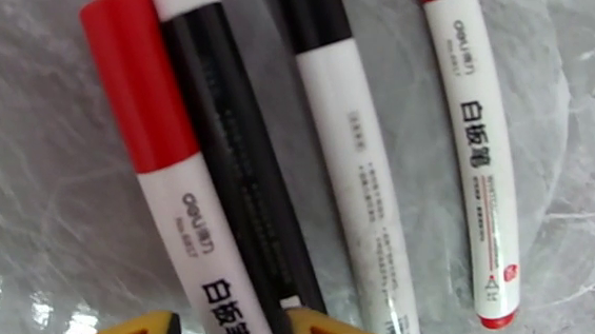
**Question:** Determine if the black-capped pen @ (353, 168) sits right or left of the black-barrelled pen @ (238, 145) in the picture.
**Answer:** right

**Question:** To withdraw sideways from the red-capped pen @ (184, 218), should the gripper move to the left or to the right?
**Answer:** right

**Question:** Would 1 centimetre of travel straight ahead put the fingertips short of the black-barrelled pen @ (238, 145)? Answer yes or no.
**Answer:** yes

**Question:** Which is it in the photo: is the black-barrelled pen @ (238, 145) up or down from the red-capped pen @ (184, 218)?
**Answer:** up

